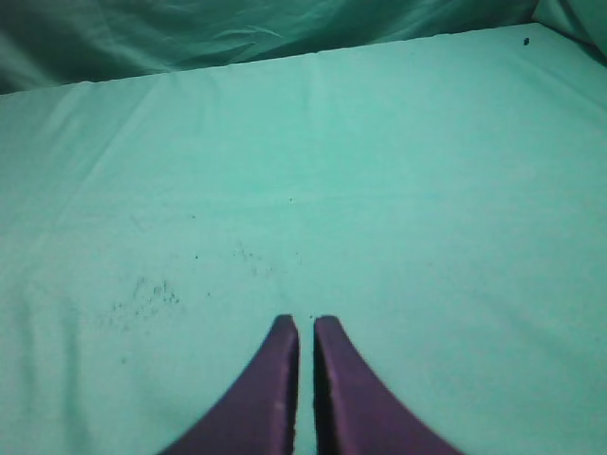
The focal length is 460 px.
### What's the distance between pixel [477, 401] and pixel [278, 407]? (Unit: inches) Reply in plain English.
I get 8 inches.

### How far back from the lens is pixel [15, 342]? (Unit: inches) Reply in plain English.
Estimated at 13 inches.

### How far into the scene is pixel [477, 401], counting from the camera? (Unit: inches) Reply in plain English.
9 inches.

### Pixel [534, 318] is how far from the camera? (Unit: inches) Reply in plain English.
Approximately 11 inches.

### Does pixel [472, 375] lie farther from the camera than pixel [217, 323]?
No

